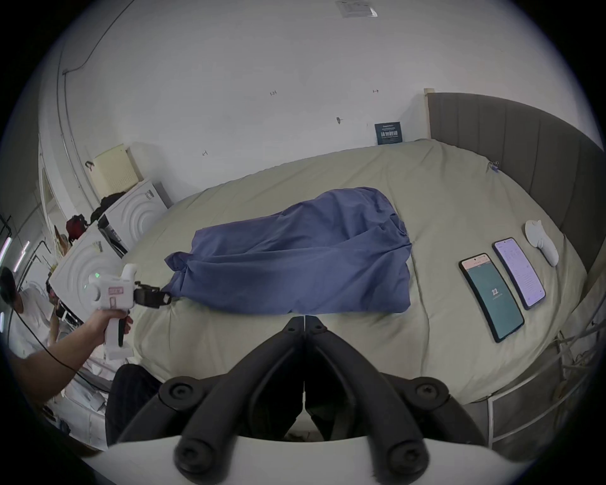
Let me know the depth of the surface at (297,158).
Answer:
1.119 m
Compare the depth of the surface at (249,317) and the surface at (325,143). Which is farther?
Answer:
The surface at (325,143)
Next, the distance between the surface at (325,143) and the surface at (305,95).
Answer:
0.341 m
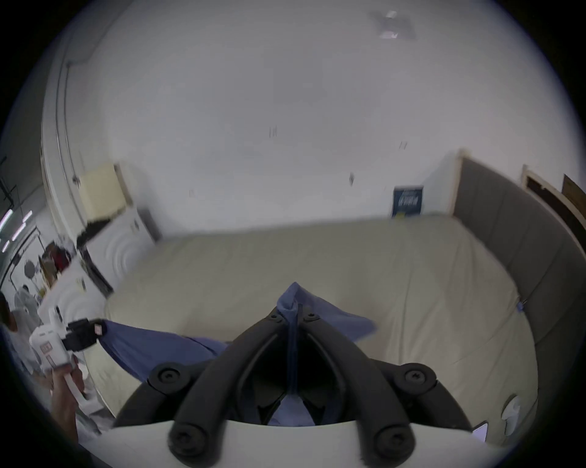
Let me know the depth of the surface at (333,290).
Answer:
0.520 m
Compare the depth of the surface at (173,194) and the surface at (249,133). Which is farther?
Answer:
The surface at (173,194)
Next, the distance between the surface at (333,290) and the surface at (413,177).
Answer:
0.758 m
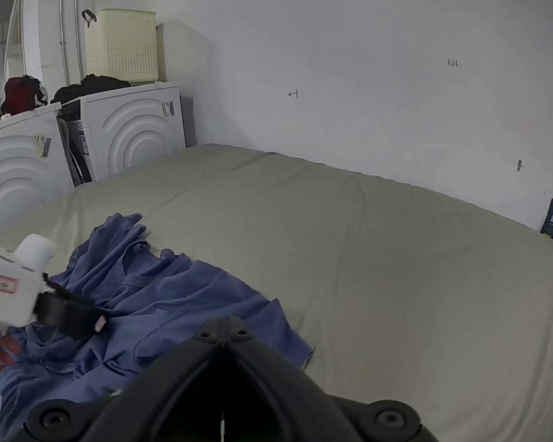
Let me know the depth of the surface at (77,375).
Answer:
0.186 m
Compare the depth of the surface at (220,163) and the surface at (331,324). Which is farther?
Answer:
The surface at (220,163)
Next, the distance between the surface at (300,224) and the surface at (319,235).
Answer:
0.056 m
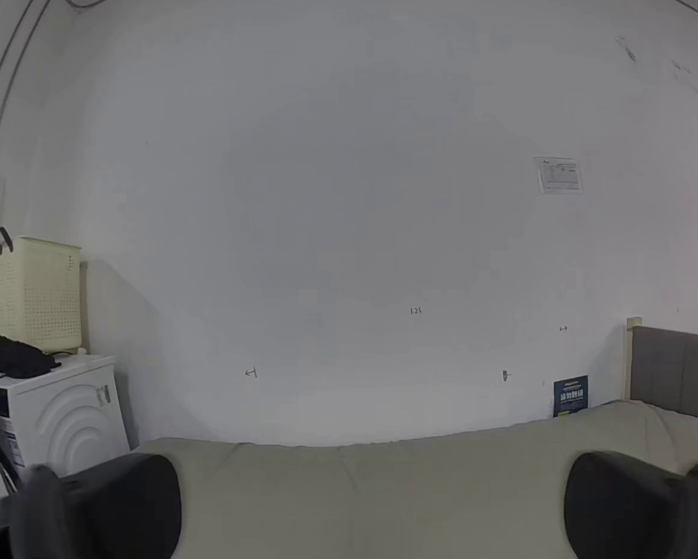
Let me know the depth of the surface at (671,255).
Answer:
1.130 m
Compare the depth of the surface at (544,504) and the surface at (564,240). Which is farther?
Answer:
The surface at (564,240)
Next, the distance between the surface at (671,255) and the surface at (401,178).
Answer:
1.375 m
